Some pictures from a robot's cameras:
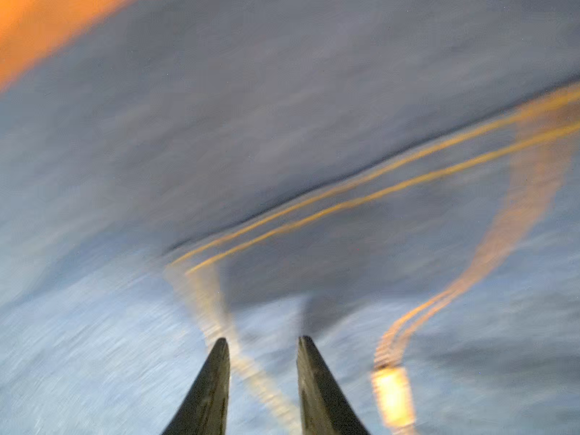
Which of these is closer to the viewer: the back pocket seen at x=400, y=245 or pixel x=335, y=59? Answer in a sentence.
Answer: Out of the back pocket seen at x=400, y=245 and pixel x=335, y=59, closest to the camera is pixel x=335, y=59.
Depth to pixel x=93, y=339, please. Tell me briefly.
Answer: Pixel x=93, y=339 has a depth from the camera of 11.6 centimeters.
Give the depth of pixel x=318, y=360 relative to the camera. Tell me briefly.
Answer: The distance from the camera to pixel x=318, y=360 is 8.1 centimeters.
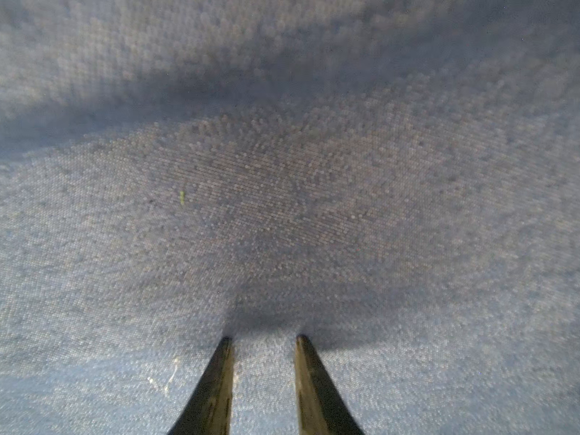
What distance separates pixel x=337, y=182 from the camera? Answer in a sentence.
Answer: The estimated depth of pixel x=337, y=182 from the camera is 7.3 centimeters.
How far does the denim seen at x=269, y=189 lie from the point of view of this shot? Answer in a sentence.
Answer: The picture puts the denim seen at x=269, y=189 at a depth of 7.1 centimeters.
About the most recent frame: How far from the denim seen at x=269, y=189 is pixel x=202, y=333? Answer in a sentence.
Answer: Measured in 3D, the distance from pixel x=202, y=333 to the denim seen at x=269, y=189 is 5.8 centimeters.
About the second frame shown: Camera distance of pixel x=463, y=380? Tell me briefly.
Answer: Pixel x=463, y=380 has a depth from the camera of 11.0 centimeters.
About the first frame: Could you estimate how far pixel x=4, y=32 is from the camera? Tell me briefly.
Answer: Along the camera's viewing axis, pixel x=4, y=32 is 6.4 centimeters out.
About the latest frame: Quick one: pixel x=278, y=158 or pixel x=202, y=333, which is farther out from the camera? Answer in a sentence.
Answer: From the camera's viewpoint, the farther of pixel x=202, y=333 and pixel x=278, y=158 is pixel x=202, y=333.
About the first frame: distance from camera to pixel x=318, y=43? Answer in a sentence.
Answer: From where the picture was taken, pixel x=318, y=43 is about 6.6 centimeters away.
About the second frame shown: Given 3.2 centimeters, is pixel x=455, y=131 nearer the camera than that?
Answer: no
